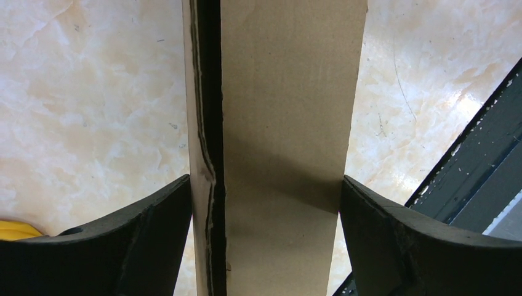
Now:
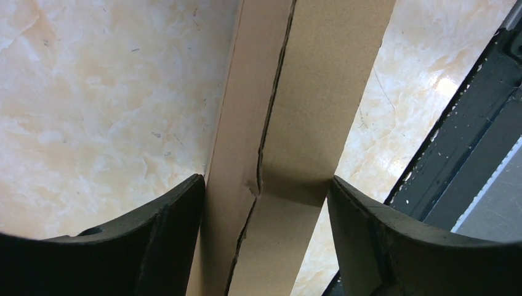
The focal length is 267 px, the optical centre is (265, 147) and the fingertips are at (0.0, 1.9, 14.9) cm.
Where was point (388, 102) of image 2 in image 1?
[410, 111]
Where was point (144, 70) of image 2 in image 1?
[168, 61]
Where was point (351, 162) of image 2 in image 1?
[366, 170]
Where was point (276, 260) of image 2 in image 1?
[293, 267]
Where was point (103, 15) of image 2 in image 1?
[133, 4]
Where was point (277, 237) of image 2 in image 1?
[293, 241]
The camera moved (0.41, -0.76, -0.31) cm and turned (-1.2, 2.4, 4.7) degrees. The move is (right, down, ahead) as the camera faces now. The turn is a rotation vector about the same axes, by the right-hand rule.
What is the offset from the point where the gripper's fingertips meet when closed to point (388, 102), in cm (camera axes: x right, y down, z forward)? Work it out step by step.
Same point in image 1: (410, 111)
Lens distortion: small
With the camera's turn undone = (410, 111) rotated by (1.2, -2.4, -4.7) degrees = (393, 95)
Shift in y = 95 - 102 = -7 px, too small to triangulate
Depth by eye ≈ 32.6 cm
Right of the camera ≈ 15.2 cm
Down from the camera ≈ -5.6 cm
From the fingertips = (right, down, depth) - fingertips = (15.2, -5.6, 32.6) - (0.0, 1.9, 14.9) = (15.2, -7.5, 17.7) cm
If I closed now, would that point be between the fingertips? no
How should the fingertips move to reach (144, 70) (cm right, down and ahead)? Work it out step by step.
Same point in image 1: (168, 61)
Lens distortion: small
With the camera's turn undone = (168, 61) rotated by (1.2, -2.4, -4.7) degrees = (147, 62)
Shift in y = 62 - 70 = -8 px, too small to triangulate
Depth by eye ≈ 27.9 cm
Right of the camera = (x - centre x) * depth / focal length = (144 - 265) * 27.9 / 267 = -12.6 cm
Down from the camera = (y - centre y) * depth / focal length = (70 - 147) * 27.9 / 267 = -8.0 cm
From the fingertips = (right, down, depth) - fingertips = (-12.6, -8.0, 27.9) - (0.0, 1.9, 14.9) = (-12.6, -9.9, 13.0) cm
If I closed now, would that point be between the fingertips? no
